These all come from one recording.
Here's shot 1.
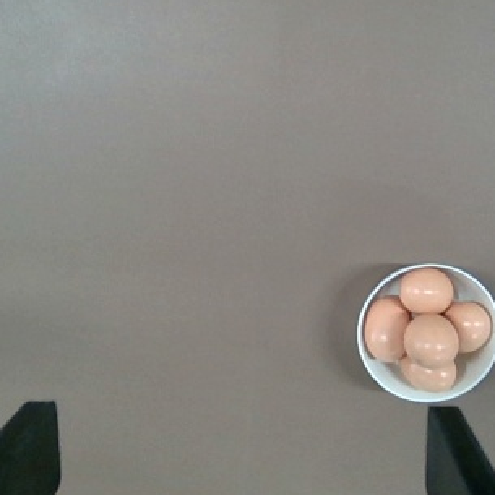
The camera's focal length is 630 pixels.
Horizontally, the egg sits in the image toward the right.
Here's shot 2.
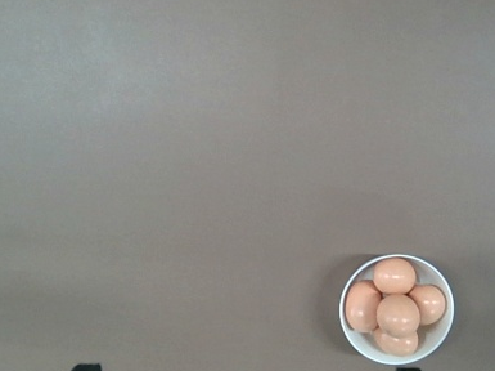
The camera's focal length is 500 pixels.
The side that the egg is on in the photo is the right.
